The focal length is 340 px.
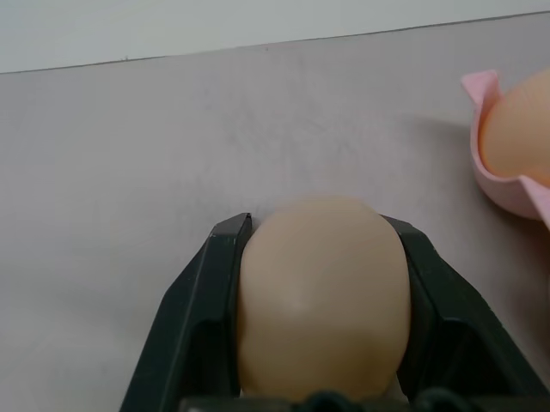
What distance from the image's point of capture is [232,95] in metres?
0.14

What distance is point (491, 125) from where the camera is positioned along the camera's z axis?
9.3 cm

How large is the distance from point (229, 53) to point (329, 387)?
0.445 ft

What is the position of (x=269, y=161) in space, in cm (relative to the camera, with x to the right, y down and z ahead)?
(-0.2, -1.6, 11.9)

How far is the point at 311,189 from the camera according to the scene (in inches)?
4.43

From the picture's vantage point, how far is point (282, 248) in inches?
2.72

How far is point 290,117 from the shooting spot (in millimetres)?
129

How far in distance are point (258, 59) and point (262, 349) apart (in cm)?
12.1

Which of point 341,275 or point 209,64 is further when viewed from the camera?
point 209,64

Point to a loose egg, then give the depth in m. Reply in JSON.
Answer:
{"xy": [321, 301], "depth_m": 0.063}

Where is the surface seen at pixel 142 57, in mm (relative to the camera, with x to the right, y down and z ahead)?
(-60, -68, 151)

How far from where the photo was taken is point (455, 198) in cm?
10.7

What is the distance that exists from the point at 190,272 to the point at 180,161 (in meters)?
0.06

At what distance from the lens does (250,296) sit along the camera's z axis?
6.6 centimetres

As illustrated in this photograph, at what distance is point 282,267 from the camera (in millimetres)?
66

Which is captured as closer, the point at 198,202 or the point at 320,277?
the point at 320,277

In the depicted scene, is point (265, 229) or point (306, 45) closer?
point (265, 229)
